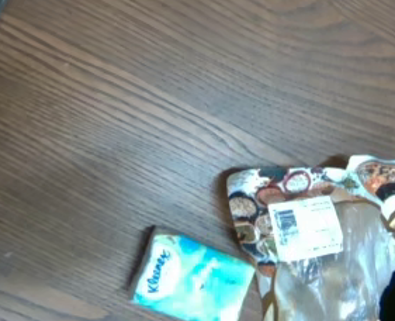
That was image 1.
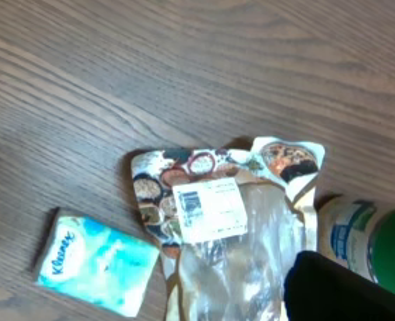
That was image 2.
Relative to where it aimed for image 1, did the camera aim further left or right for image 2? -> Right
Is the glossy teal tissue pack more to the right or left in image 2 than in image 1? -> Left
